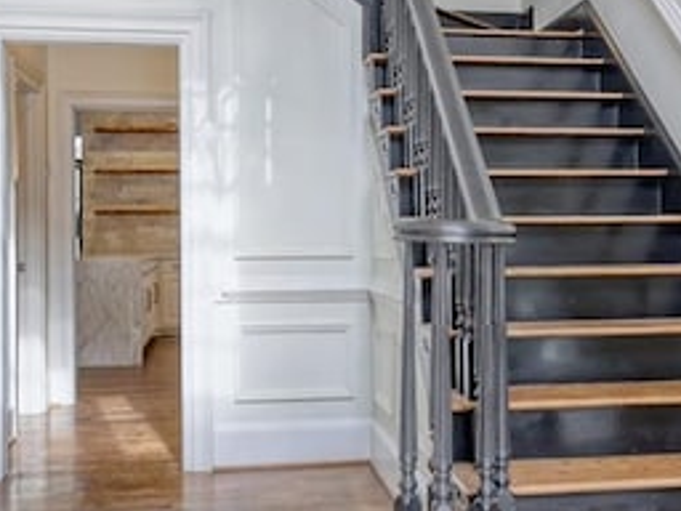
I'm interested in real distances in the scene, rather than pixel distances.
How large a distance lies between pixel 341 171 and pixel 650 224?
1521mm

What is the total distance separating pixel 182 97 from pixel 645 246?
2.22 metres

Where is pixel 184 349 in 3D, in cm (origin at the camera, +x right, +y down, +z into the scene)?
(-72, 44, 432)

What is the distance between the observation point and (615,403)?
289cm

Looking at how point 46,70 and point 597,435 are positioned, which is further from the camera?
point 46,70

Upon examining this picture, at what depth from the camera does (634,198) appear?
12.2 ft

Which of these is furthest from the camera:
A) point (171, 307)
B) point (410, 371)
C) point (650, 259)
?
point (171, 307)

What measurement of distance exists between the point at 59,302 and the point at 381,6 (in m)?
2.92

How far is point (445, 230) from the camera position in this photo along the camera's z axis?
2.32 meters

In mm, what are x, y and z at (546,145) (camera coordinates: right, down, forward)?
(898, -481, 3891)

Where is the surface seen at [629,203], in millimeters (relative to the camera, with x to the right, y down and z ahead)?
(1205, -218, 3725)

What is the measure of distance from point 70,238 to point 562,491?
4049mm

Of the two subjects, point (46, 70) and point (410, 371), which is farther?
point (46, 70)

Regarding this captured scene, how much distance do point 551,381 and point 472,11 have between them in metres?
2.88

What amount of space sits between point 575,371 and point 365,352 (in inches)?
57.2

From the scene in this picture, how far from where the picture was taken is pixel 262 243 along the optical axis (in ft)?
14.3

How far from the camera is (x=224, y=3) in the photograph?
431cm

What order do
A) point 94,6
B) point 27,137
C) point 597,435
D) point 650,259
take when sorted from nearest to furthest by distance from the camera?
point 597,435 < point 650,259 < point 94,6 < point 27,137

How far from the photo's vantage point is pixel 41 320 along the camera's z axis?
5698 millimetres

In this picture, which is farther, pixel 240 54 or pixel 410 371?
pixel 240 54

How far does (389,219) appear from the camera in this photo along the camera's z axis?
372 cm

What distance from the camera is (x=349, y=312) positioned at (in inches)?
173

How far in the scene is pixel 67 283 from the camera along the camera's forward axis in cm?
582
